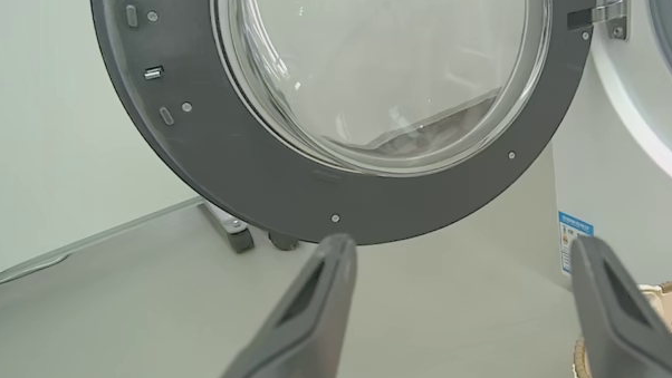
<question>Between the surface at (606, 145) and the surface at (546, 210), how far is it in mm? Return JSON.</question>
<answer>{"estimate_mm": 408}</answer>
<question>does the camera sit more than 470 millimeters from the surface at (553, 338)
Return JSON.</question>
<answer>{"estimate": true}</answer>
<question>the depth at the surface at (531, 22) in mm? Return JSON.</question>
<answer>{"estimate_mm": 499}</answer>
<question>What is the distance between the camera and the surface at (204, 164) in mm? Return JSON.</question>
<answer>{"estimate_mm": 493}</answer>
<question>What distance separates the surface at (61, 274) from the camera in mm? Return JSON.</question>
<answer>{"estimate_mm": 1167}</answer>
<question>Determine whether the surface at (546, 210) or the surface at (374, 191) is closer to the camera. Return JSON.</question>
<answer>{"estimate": "surface at (374, 191)"}</answer>
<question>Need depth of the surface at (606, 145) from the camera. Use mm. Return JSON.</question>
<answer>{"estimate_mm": 594}</answer>
